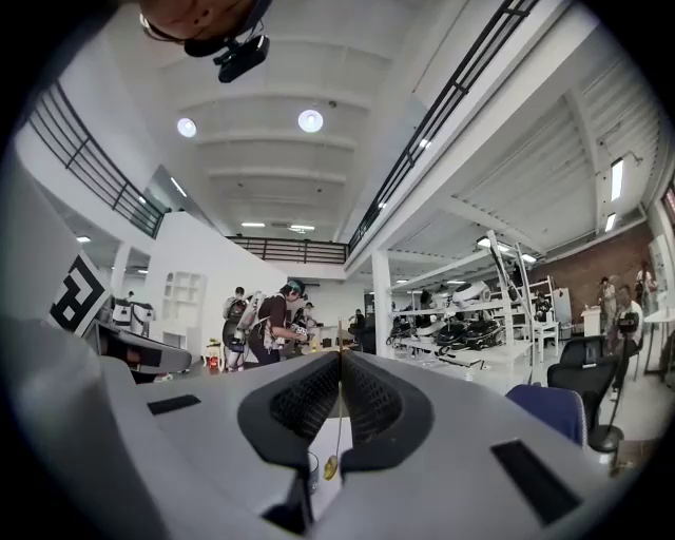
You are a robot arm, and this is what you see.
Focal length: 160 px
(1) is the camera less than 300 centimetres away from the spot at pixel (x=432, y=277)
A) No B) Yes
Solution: B) Yes
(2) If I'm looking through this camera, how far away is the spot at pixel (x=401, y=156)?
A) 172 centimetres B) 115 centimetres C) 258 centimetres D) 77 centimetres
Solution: C) 258 centimetres
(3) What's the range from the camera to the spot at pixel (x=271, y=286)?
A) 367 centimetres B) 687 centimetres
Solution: A) 367 centimetres
